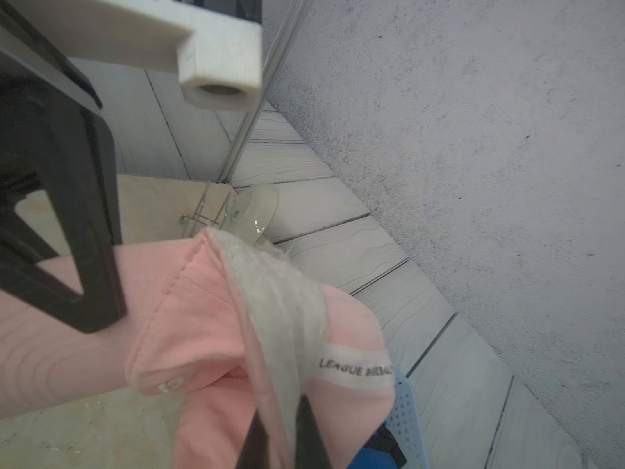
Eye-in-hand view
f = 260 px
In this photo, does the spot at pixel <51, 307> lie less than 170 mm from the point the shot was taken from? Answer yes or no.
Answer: yes
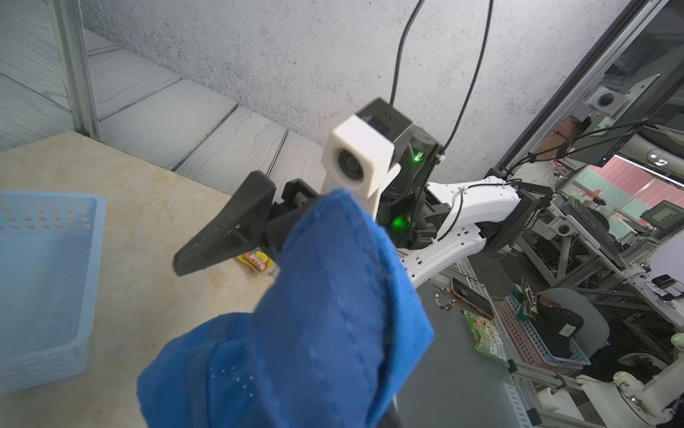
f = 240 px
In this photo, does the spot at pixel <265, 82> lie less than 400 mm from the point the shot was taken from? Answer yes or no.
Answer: no
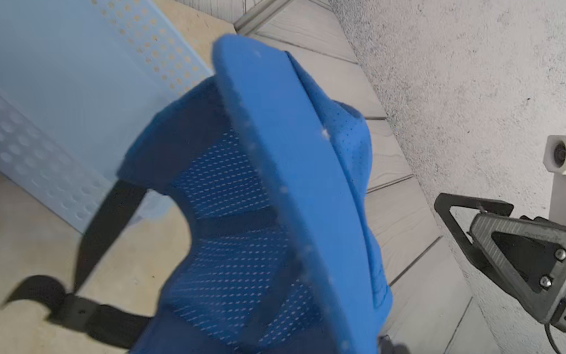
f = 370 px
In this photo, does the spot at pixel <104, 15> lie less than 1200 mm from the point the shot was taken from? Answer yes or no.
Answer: yes
